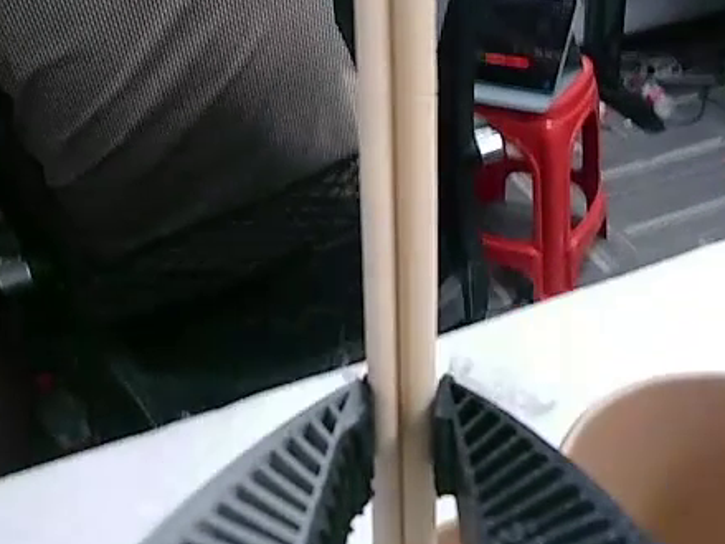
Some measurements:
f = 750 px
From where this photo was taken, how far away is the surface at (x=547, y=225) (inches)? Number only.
45.6
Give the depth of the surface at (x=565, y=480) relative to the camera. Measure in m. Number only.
0.096
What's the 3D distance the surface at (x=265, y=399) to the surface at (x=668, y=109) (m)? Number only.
1.511
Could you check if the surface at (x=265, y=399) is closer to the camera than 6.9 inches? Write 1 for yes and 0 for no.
0
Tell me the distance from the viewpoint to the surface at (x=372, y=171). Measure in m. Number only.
0.112
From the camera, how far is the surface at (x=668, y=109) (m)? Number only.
1.666
